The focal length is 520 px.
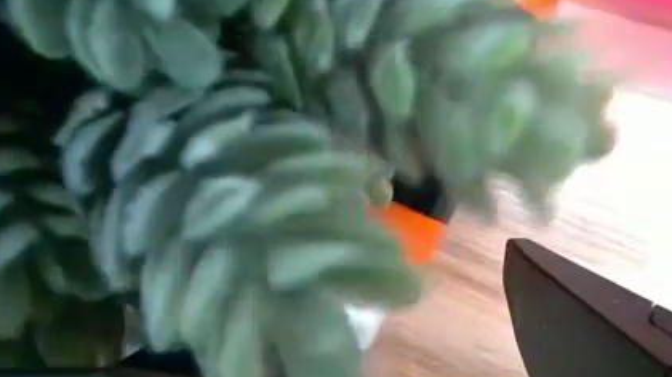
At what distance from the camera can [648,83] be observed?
13.0cm

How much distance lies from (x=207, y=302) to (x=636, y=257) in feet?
0.39

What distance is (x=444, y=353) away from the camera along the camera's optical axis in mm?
144

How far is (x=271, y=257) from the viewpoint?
0.05 m

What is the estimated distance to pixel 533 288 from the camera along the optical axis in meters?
0.09

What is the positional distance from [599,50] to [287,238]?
0.386ft

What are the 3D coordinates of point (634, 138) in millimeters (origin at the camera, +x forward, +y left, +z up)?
(131, -79, 13)

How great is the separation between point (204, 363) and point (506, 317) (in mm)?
105

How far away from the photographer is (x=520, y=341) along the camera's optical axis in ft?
0.31

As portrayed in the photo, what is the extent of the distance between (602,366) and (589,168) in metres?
0.08

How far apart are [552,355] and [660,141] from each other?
7.9cm

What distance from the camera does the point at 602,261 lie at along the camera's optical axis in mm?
133

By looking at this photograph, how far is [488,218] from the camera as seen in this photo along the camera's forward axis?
141 millimetres

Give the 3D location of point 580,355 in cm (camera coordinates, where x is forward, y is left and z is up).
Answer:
(7.4, -3.6, -2.5)

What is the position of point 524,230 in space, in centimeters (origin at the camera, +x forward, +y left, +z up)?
(13.8, -5.1, -1.2)

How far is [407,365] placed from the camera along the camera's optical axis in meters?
0.15

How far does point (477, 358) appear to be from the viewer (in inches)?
5.58

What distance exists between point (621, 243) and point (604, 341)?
7.6 cm
